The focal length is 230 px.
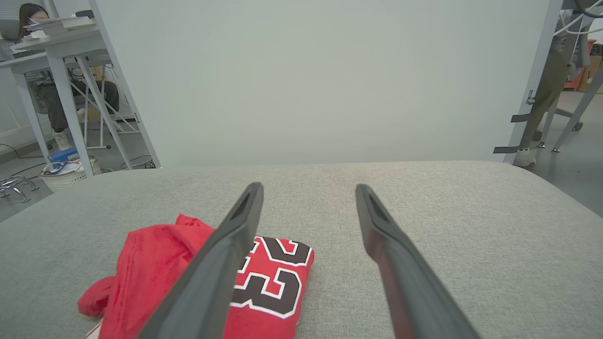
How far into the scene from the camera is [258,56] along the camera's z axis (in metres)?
0.65

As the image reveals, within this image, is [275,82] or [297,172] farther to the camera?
[275,82]

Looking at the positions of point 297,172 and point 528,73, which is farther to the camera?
point 528,73

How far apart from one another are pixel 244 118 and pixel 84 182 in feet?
1.48

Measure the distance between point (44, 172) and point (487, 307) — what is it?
2.03 meters

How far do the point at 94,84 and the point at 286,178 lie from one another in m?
1.52

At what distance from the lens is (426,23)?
0.54 metres

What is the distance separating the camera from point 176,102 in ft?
2.48

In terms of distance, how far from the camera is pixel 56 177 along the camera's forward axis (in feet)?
4.17

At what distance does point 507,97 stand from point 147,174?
3.062 feet

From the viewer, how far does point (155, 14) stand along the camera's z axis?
2.096 ft

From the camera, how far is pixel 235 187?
1.406ft

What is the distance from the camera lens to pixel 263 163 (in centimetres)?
79.8

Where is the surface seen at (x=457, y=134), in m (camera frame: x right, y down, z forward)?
(0.452, -0.097, 0.653)

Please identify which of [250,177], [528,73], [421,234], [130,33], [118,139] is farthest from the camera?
[118,139]

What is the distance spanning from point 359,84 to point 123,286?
63.8 cm

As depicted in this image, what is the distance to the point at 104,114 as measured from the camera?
52.47 inches

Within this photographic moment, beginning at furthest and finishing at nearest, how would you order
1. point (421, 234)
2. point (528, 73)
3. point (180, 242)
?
point (528, 73) → point (421, 234) → point (180, 242)

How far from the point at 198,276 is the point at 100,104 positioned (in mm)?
1731

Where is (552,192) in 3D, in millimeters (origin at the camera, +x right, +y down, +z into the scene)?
(403, 37, 349)

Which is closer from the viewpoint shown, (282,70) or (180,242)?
(180,242)

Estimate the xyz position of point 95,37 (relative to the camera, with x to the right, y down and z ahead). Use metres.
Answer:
(-0.763, -0.492, 0.825)

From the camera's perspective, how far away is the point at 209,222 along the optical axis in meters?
0.34
